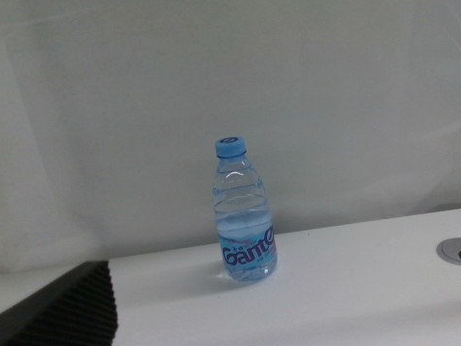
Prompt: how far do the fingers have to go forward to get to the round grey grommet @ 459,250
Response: 34.9 centimeters.

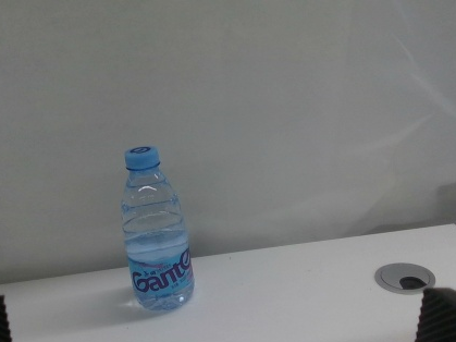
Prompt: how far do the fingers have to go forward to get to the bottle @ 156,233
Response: 34.0 centimeters.

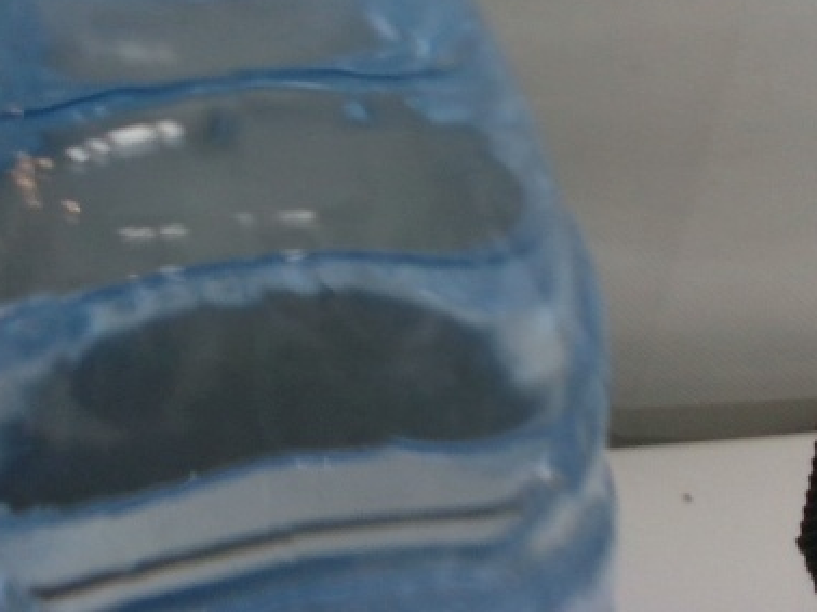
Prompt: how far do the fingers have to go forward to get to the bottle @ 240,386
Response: 6.4 centimeters.

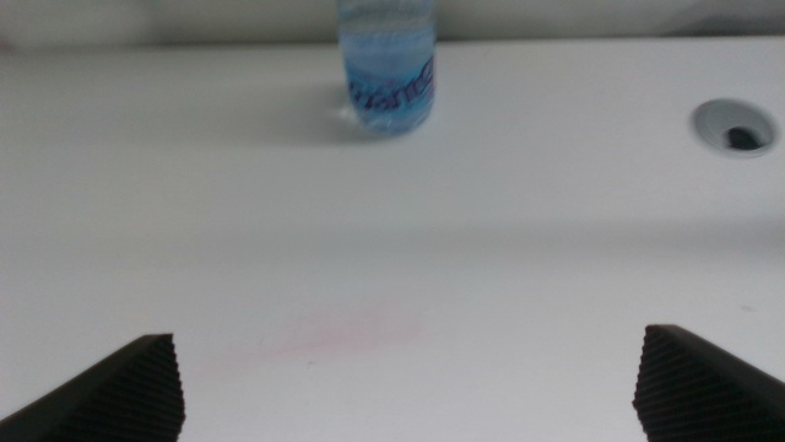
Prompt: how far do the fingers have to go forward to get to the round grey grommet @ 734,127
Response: 29.4 centimeters.

